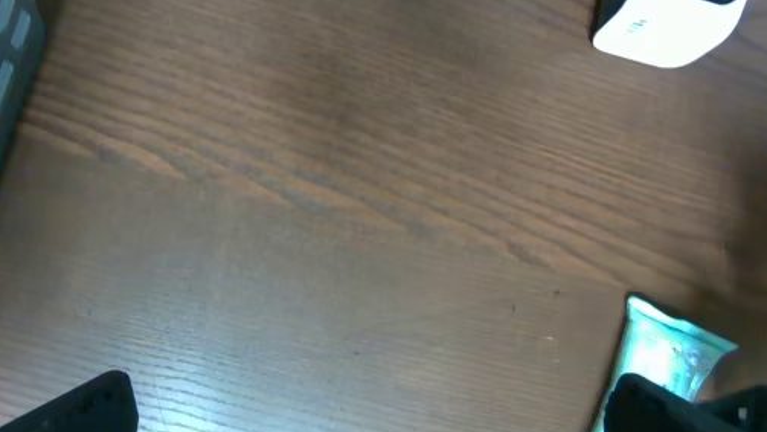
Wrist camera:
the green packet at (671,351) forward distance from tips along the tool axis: 24.2 cm
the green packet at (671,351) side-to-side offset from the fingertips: Right by 24.7 cm
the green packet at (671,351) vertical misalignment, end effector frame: Down by 19.5 cm
